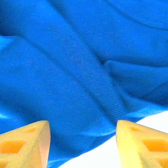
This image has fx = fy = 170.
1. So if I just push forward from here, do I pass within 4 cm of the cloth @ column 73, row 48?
Yes.
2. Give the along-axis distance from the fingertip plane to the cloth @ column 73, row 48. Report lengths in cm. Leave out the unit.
7.9
